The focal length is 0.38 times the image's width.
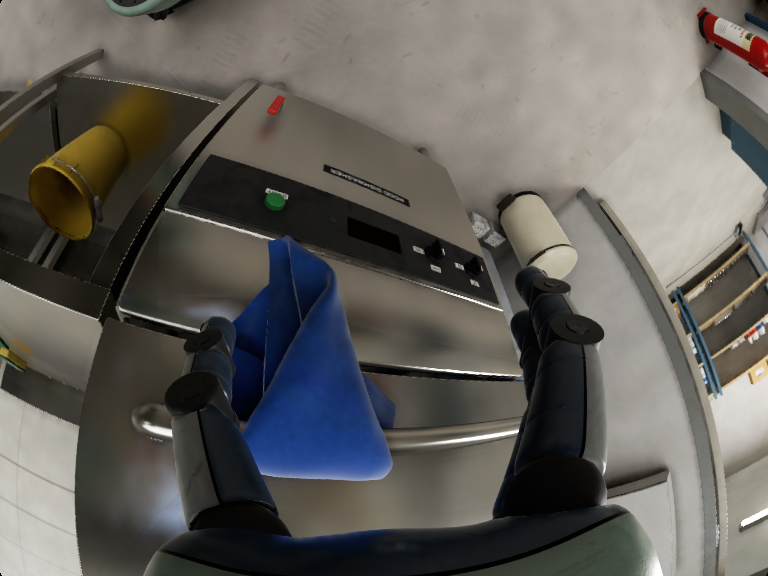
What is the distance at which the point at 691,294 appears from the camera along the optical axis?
205.7 centimetres

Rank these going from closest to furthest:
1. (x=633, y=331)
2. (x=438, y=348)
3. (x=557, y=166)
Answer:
(x=438, y=348)
(x=633, y=331)
(x=557, y=166)

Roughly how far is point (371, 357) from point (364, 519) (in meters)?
0.19

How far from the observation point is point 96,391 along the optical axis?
14.8 cm

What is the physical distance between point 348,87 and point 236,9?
0.46 metres

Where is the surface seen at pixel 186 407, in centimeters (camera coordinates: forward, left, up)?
(6.3, 5.6, -3.4)

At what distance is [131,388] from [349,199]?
1.428 ft

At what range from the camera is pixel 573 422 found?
0.04m

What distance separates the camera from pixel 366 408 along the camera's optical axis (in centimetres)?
19.0

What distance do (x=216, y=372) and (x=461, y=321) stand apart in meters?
0.43

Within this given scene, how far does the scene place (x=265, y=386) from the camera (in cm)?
17.8

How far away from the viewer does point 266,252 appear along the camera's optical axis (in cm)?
33.9

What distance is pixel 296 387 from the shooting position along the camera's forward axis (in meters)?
0.17

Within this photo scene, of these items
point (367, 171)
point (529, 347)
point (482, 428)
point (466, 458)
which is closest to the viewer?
point (529, 347)

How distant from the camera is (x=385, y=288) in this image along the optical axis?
42.0 centimetres

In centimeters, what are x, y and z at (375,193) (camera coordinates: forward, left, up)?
(55.3, 1.7, 18.8)

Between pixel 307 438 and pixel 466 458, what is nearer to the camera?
pixel 307 438

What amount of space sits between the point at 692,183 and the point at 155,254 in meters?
2.52

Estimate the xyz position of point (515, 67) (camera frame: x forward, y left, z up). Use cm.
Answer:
(70.0, -44.3, 74.3)

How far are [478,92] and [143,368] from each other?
3.594ft

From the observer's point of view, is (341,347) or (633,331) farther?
(633,331)

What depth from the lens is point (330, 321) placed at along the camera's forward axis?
0.20m

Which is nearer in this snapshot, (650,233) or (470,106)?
(470,106)
